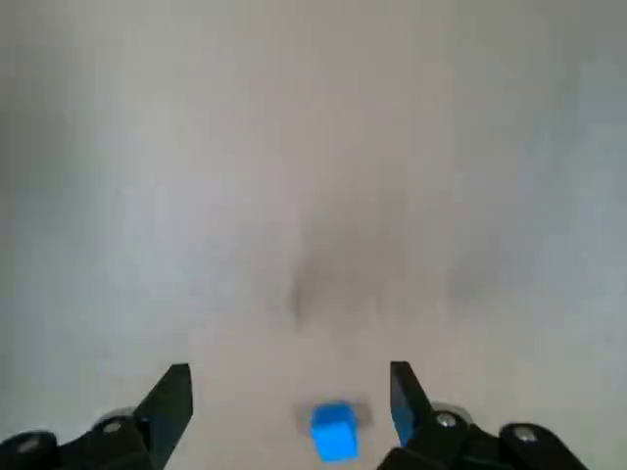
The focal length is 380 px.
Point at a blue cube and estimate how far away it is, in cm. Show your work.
Location: (334, 421)
Edge pixels: (311, 436), (356, 429)
Span in pixels = √((356 - 311)² + (436 - 429)²) = 46 px
Actual span ≈ 2.5 cm
Depth = focal length × actual span / span in pixels = 380 × 2.5 / 46 = 20.7 cm
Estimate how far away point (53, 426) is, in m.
0.24
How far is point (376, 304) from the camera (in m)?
0.21
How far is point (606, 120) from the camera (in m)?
0.18
